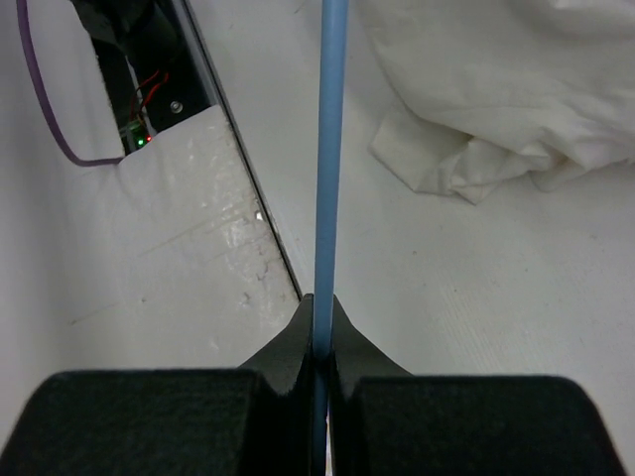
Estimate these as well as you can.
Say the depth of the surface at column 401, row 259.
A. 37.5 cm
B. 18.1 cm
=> A
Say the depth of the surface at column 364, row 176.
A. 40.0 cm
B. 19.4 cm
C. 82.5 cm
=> A
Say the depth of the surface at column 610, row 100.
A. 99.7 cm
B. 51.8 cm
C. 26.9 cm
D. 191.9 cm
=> C
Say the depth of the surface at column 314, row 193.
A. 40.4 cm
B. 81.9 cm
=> A
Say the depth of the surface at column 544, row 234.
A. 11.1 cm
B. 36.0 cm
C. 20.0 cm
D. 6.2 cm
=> B
